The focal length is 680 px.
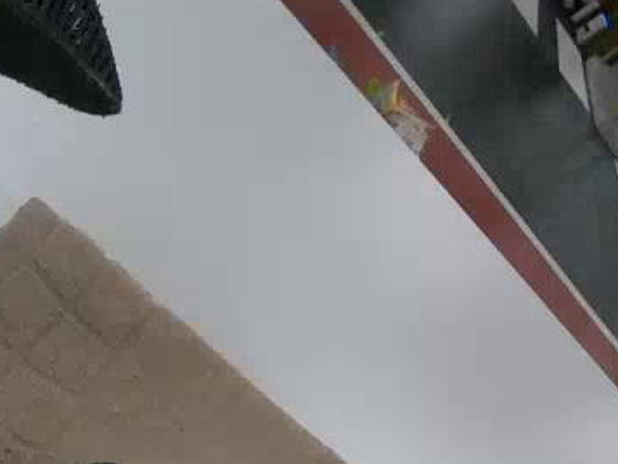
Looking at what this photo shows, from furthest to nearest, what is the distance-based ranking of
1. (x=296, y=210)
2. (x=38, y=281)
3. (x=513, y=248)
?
1. (x=513, y=248)
2. (x=296, y=210)
3. (x=38, y=281)

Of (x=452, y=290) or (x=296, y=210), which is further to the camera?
(x=452, y=290)

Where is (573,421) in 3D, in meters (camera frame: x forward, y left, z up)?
(0.665, -0.274, -0.196)

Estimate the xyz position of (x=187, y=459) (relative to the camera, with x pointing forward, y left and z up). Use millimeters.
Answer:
(319, 56, -107)

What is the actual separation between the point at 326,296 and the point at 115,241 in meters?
0.16

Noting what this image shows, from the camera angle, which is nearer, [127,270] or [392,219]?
[127,270]

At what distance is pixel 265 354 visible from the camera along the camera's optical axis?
399mm

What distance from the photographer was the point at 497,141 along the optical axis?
383.0 cm

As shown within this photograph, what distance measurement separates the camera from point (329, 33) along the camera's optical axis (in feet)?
9.30

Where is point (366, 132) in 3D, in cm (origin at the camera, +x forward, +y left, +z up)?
(63.6, -5.4, 9.1)

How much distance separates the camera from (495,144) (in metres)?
3.80

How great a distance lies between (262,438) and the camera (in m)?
0.36

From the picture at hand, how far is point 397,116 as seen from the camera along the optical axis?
220.8cm

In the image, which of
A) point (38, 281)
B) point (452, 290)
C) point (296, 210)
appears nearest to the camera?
point (38, 281)

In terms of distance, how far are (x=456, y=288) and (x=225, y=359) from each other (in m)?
0.30

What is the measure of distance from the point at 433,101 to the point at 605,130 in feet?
13.02

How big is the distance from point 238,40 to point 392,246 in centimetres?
20.3

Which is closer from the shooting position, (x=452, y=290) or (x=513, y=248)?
(x=452, y=290)

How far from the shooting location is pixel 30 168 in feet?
1.14

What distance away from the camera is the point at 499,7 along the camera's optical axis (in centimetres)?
561.0

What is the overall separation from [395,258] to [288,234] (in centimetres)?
12.5

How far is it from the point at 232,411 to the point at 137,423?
0.06 meters

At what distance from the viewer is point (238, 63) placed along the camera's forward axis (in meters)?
0.53
